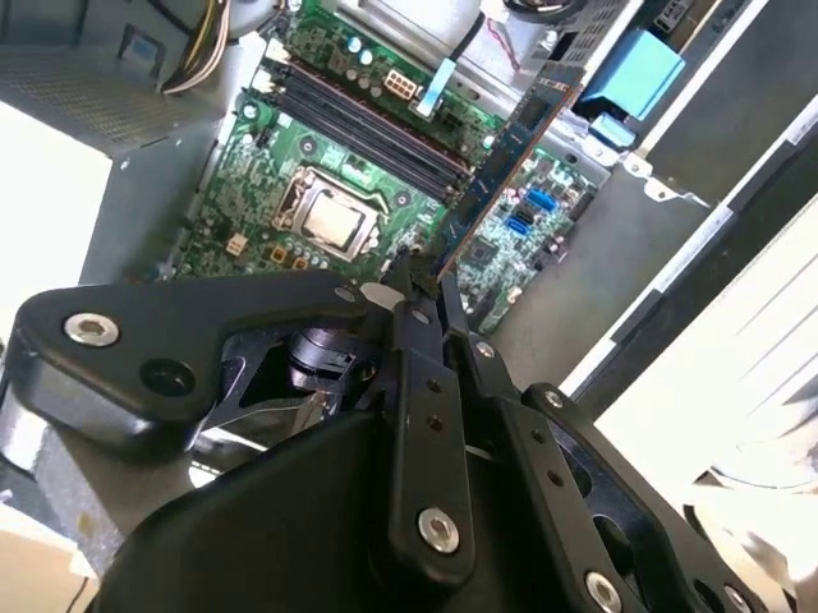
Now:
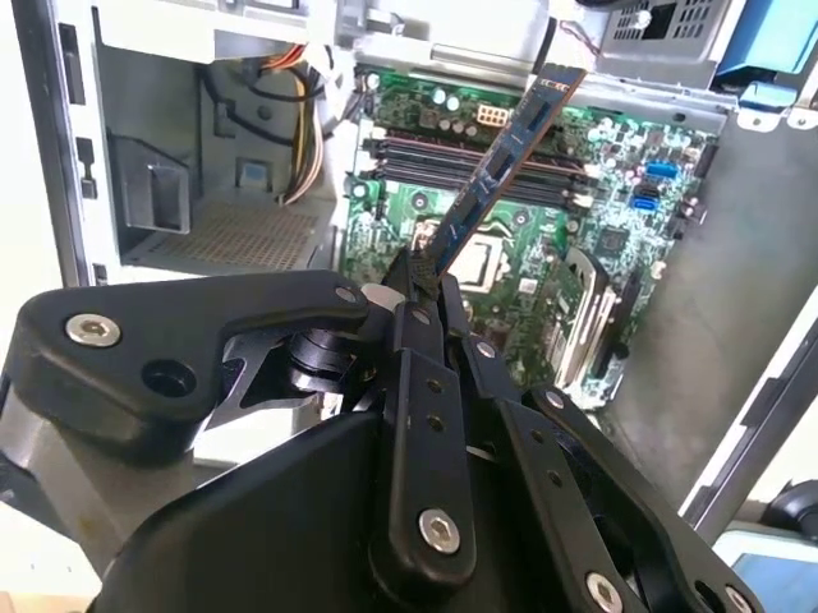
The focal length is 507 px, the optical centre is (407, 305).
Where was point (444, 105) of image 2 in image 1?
[357, 56]
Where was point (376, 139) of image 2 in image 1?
[279, 62]
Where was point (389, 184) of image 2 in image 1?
[282, 116]
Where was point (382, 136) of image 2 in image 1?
[285, 60]
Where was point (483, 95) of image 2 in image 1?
[399, 62]
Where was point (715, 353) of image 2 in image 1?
[529, 380]
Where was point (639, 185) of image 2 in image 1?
[518, 207]
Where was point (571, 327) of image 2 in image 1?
hidden
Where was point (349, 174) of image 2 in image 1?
[244, 90]
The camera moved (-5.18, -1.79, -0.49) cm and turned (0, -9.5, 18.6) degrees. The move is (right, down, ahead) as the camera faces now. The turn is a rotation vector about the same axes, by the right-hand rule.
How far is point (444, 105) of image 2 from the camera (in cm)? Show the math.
In image 1: (357, 56)
Lens distortion: small
Without the rotation = (357, 56) rotated by (0, 9.5, -18.6) degrees = (364, 75)
Parallax in x = 364 − 444 = -80 px
Pixels from centre = 364 − 407 = -43 px
Depth = (focal length × move right − pixels from centre × move ahead) / parallax = (507 × (-5.18) − (-43) × (-0.49)) / (-80) = (-2626.26 − 21.07) / (-80) = -2647.33 / (-80) = 33.1 cm
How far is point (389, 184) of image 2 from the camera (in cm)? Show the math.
In image 1: (282, 116)
Lens distortion: small
Without the rotation = (282, 116) rotated by (0, 9.5, -18.6) degrees = (316, 157)
Parallax in x = 316 − 389 = -73 px
Pixels from centre = 316 − 407 = -91 px
Depth = (focal length × move right − pixels from centre × move ahead) / parallax = (507 × (-5.18) − (-91) × (-0.49)) / (-73) = (-2626.26 − 44.59) / (-73) = -2670.85 / (-73) = 36.6 cm
